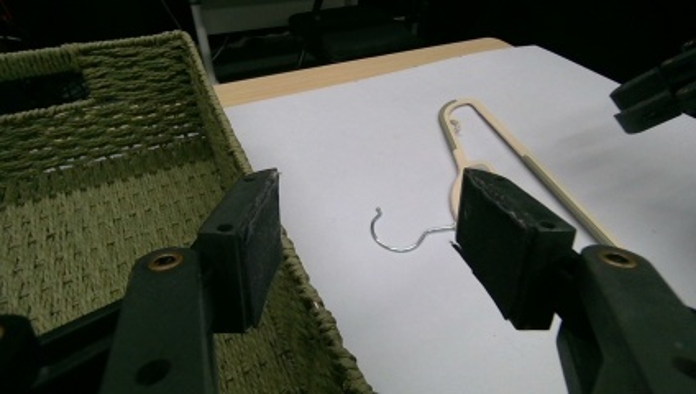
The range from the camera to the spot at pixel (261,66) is 188 cm.
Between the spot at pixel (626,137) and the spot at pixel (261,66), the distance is 174 cm.
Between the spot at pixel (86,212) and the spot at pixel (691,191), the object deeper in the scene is the spot at pixel (691,191).
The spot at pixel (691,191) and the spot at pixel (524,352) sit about 32 cm from each other.
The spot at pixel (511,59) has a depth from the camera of 62 cm.
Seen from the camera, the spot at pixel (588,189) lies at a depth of 39 cm.
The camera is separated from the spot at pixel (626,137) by 47 cm.
